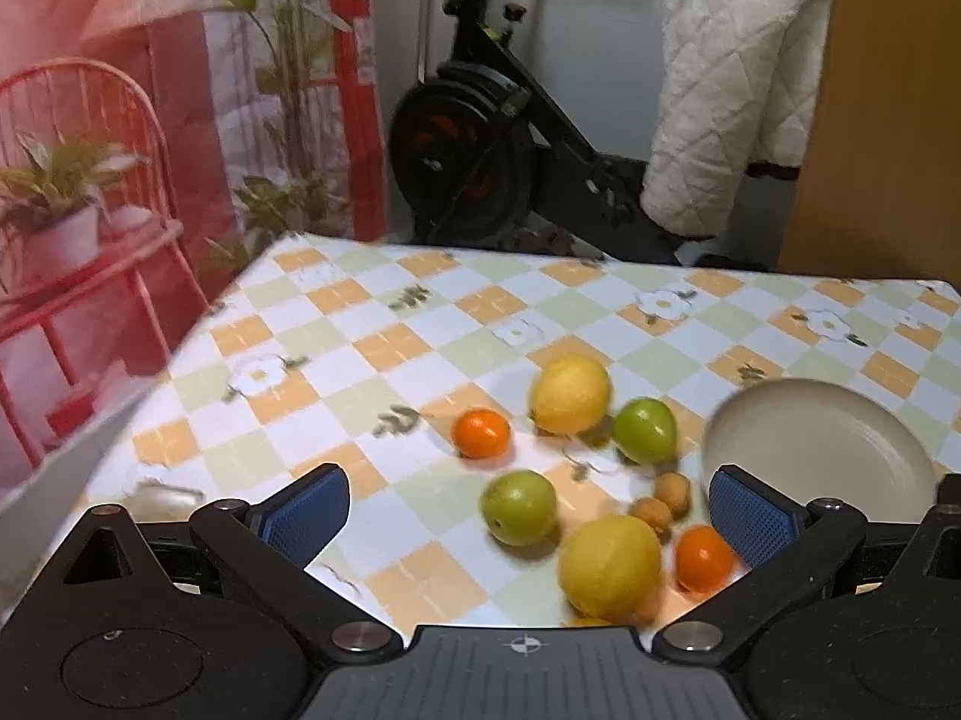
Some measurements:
Input: Does dragging the white quilted cloth at <743, 29> rightward take it away from the middle of the image?
Output: yes
Input: If this photo were printed across a two-page spread, which page would the white quilted cloth at <743, 29> be on, left or right?
Output: right
